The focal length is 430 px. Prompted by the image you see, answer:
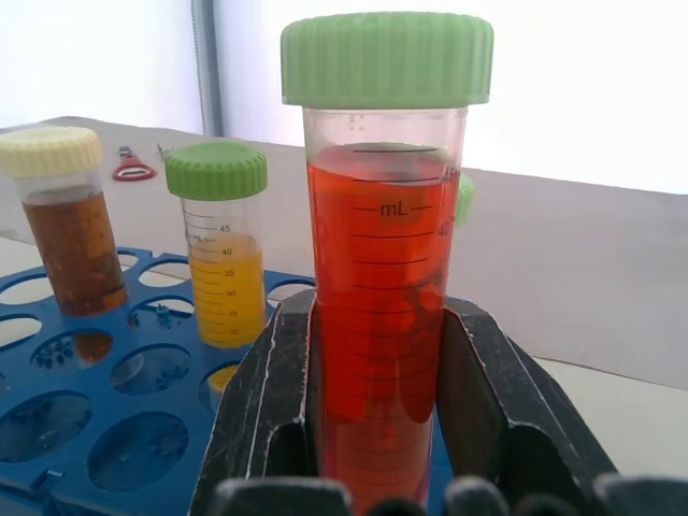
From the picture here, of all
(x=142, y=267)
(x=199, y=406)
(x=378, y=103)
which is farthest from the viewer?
(x=142, y=267)

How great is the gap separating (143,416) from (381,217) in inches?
4.38

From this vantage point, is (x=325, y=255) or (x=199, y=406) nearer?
(x=325, y=255)

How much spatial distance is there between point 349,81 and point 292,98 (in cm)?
1.1

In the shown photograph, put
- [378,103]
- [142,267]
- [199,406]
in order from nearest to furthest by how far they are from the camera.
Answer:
[378,103] < [199,406] < [142,267]

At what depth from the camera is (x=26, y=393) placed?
0.138 metres

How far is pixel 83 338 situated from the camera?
17.5 cm

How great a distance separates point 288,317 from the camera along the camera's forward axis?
7.6 centimetres

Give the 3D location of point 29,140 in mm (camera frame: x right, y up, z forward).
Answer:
(-115, 44, 155)

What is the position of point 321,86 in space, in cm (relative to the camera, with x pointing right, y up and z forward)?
(-0.3, 2.6, 6.3)

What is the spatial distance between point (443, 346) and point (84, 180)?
0.153 m

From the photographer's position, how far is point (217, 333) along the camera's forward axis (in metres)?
0.166

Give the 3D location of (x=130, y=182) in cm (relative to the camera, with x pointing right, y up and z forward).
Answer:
(-23.9, 8.7, 48.2)

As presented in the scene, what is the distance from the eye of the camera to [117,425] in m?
0.128

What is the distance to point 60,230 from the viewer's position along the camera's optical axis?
166 mm

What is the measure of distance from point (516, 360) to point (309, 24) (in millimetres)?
60

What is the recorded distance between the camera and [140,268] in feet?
0.711

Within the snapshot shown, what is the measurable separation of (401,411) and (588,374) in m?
0.192

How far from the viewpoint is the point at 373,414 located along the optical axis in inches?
3.27

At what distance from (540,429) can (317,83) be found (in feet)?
0.191

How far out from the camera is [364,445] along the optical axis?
0.086 m

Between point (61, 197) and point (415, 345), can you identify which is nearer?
point (415, 345)

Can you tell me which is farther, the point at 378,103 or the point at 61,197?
the point at 61,197
